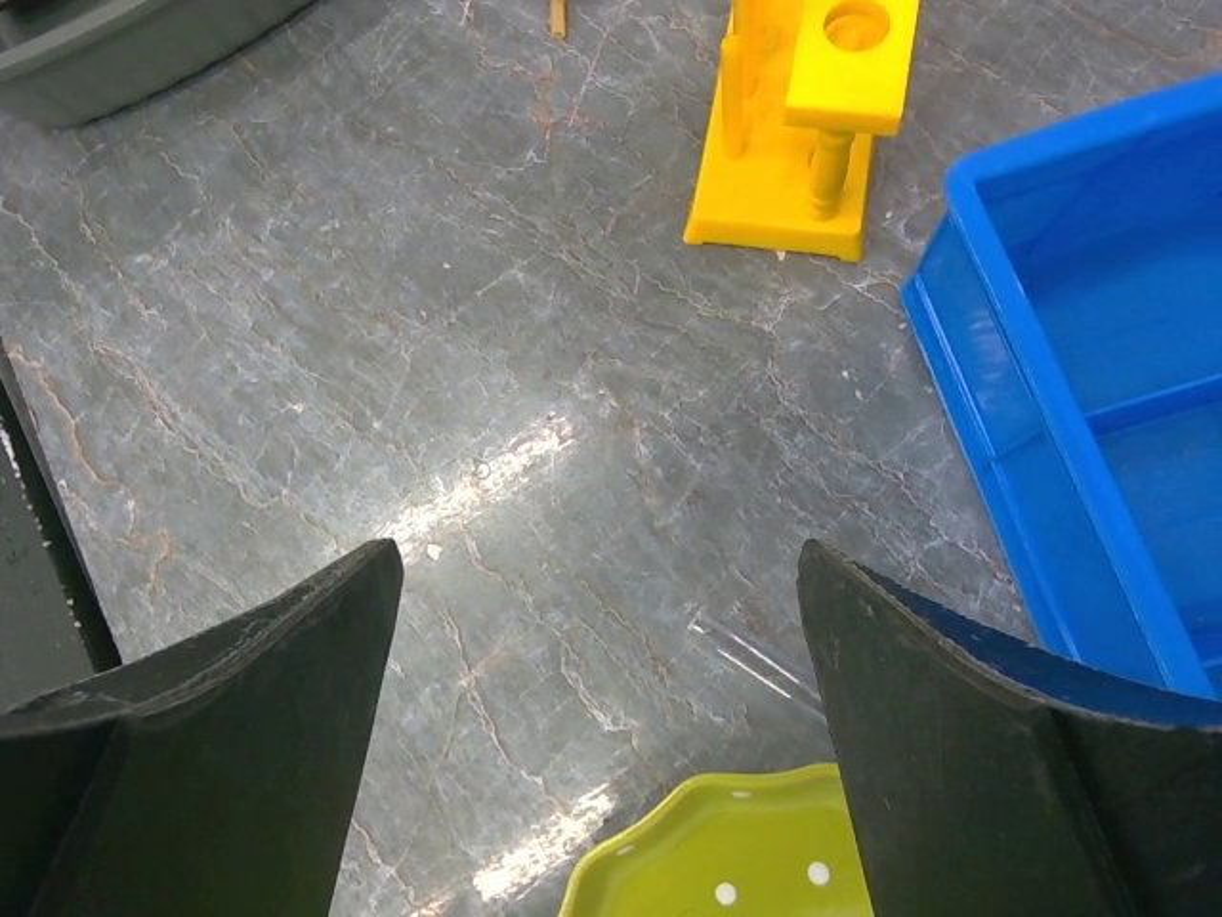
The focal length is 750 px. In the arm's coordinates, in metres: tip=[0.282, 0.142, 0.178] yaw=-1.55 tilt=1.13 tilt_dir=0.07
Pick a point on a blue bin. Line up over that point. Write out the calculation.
Blue bin: pixel (1062, 297)
Where the gripper would land: (647, 614)
Offset right in the picture ≈ 0.178 m
Offset up in the picture ≈ 0.127 m
Picture right, in the arm's axes = (cos(yaw), sin(yaw)) = (cos(-1.55), sin(-1.55)) = (0.021, -1.000)
Picture up, in the arm's axes = (-sin(yaw), cos(yaw)) = (1.000, 0.021)
Move = offset right * picture right + offset up * picture up = 0.178 * (0.021, -1.000) + 0.127 * (1.000, 0.021) = (0.131, -0.175) m
New position = tip + move = (0.282, 0.142) + (0.131, -0.175) = (0.413, -0.033) m
Distance to move = sqrt(0.131^2 + (-0.175)^2) = 0.219 m
Lined up already (within 0.02 m)? 0.219 >= 0.02, so no
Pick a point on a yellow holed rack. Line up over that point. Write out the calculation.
Yellow holed rack: pixel (812, 77)
Where the gripper would land: (647, 614)
Offset right in the picture ≈ 0.066 m
Offset up in the picture ≈ 0.171 m
Picture right, in the arm's axes = (cos(yaw), sin(yaw)) = (cos(-1.55), sin(-1.55)) = (0.021, -1.000)
Picture up, in the arm's axes = (-sin(yaw), cos(yaw)) = (1.000, 0.021)
Move = offset right * picture right + offset up * picture up = 0.066 * (0.021, -1.000) + 0.171 * (1.000, 0.021) = (0.172, -0.062) m
New position = tip + move = (0.282, 0.142) + (0.172, -0.062) = (0.454, 0.080) m
Distance to move = sqrt(0.172^2 + (-0.062)^2) = 0.183 m
Lined up already (within 0.02 m)? 0.183 >= 0.02, so no
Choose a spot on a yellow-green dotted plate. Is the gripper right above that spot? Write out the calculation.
Yellow-green dotted plate: pixel (736, 845)
Where the gripper would land: (647, 614)
Offset right in the picture ≈ 0.031 m
Offset up in the picture ≈ -0.085 m
Picture right, in the arm's axes = (cos(yaw), sin(yaw)) = (cos(-1.55), sin(-1.55)) = (0.021, -1.000)
Picture up, in the arm's axes = (-sin(yaw), cos(yaw)) = (1.000, 0.021)
Move = offset right * picture right + offset up * picture up = 0.031 * (0.021, -1.000) + (-0.085) * (1.000, 0.021) = (-0.084, -0.033) m
New position = tip + move = (0.282, 0.142) + (-0.084, -0.033) = (0.198, 0.109) m
Distance to move = sqrt((-0.084)^2 + (-0.033)^2) = 0.090 m
Lined up (within 0.02 m)? 0.090 >= 0.02, so no
